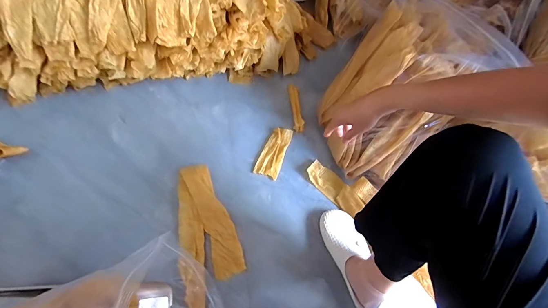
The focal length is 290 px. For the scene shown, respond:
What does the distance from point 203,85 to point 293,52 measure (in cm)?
31.0

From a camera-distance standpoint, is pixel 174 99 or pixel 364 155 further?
pixel 174 99

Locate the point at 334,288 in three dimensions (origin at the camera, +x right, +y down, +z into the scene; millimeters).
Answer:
(138, 309, 655)

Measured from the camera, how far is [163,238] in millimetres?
458

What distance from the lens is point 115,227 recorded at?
713mm

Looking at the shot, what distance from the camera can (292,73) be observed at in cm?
92.6

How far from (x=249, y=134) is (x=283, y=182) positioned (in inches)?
6.95

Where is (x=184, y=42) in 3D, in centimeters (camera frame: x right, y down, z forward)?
(-23.0, -28.5, 73.0)

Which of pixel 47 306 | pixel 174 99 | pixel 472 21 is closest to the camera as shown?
pixel 47 306

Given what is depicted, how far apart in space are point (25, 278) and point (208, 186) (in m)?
0.441

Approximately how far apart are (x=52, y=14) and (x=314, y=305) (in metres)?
0.931

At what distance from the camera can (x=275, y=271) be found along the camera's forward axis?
0.677m

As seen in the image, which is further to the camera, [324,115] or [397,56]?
[324,115]

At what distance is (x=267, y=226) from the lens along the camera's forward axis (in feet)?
2.379

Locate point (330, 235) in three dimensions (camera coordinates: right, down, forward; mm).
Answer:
(134, 195, 682)

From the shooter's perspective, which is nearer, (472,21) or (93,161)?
(472,21)

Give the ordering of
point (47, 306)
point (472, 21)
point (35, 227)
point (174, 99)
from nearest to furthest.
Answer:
point (47, 306) < point (472, 21) < point (35, 227) < point (174, 99)

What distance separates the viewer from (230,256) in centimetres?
68.7

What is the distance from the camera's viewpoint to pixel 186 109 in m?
0.893

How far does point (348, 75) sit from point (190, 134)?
1.590ft

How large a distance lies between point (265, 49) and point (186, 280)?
634mm

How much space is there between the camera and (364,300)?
610mm

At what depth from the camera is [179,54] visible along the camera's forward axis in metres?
0.776
